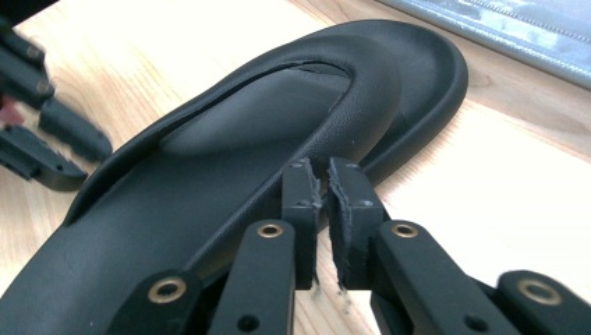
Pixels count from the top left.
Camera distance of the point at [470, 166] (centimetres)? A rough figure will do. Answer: 15 centimetres
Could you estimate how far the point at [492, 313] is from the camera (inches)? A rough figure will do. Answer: 2 inches
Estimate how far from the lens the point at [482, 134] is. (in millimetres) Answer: 161 millimetres
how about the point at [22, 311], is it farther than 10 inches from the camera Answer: Nope
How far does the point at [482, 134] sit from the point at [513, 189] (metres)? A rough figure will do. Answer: 0.03 metres
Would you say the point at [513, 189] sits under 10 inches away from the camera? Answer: Yep
